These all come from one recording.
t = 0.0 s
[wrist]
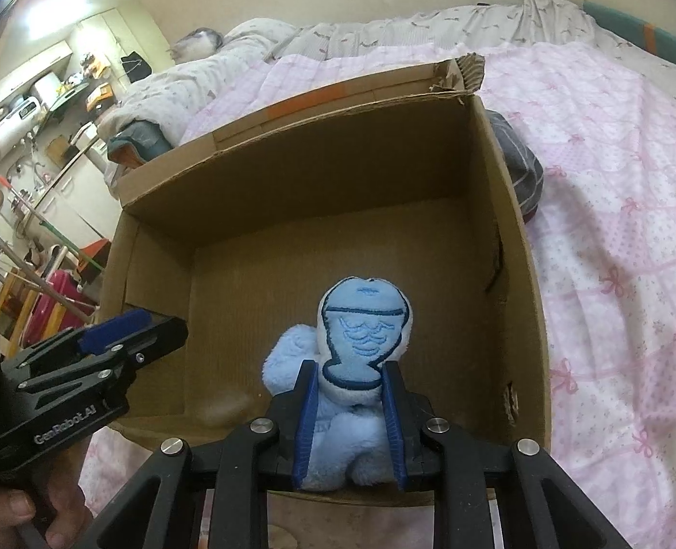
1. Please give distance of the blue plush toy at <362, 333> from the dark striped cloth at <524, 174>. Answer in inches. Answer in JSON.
{"result_in": 7.2}
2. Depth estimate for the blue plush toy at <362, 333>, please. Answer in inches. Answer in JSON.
{"result_in": 4.7}
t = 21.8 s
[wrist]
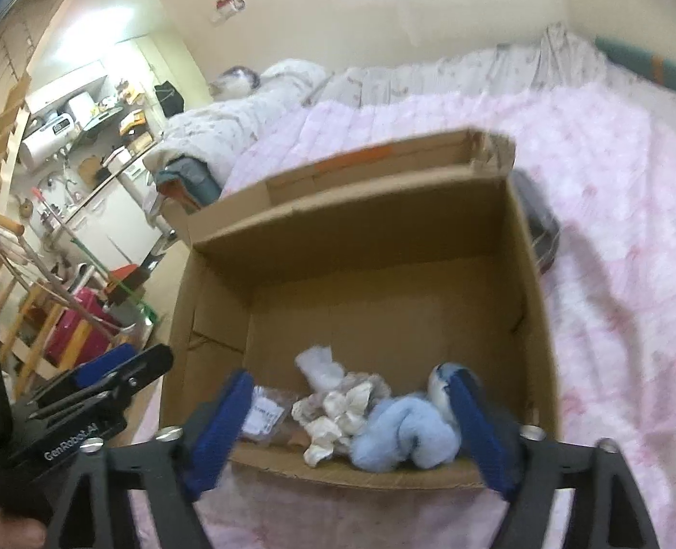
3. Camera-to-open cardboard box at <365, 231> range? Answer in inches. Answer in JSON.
{"result_in": 9.5}
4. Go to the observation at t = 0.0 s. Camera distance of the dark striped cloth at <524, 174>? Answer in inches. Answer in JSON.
{"result_in": 7.4}
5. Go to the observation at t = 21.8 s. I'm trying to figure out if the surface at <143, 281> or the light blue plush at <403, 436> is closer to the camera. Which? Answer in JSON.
{"result": "light blue plush at <403, 436>"}
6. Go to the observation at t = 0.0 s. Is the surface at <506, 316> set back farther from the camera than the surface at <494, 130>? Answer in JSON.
{"result": false}
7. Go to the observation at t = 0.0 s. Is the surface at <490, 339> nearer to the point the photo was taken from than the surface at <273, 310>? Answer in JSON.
{"result": true}
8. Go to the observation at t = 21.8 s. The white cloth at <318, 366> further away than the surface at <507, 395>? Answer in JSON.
{"result": true}
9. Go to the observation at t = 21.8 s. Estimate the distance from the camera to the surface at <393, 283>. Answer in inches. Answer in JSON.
{"result_in": 11.0}
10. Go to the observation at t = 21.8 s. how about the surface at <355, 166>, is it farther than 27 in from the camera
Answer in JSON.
{"result": false}
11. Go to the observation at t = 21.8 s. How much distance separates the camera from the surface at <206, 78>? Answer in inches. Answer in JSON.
{"result_in": 54.8}
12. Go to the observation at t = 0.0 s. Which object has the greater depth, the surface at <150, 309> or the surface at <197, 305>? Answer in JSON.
{"result": "surface at <197, 305>"}
